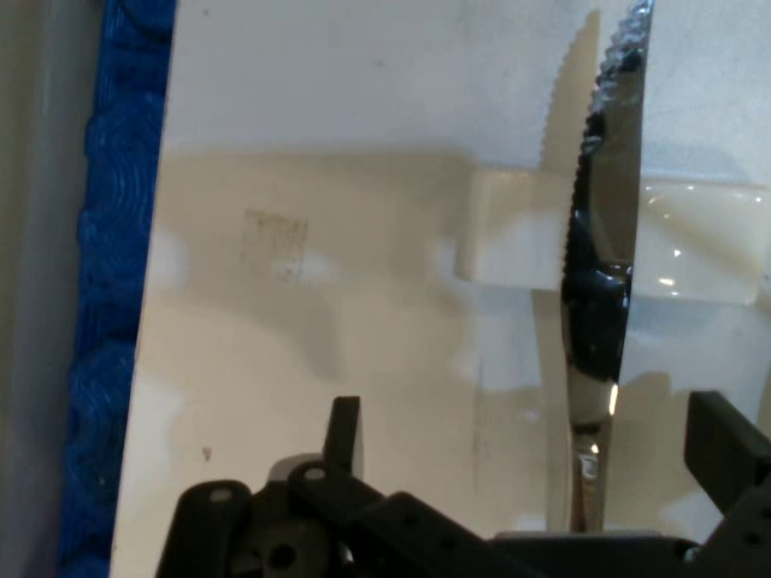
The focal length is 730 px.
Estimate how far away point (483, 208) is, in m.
0.194
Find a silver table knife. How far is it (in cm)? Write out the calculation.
Position in the image: (606, 192)
Opposite edges: (565, 261), (632, 267)
Apparent size = √((632 - 565)² + (267 - 261)²) = 67 px
True size ≈ 1.6 cm
Depth = focal length · true size / apparent size = 730 · 1.6 / 67 = 17.4 cm
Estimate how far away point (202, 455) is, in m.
0.229
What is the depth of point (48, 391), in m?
0.528
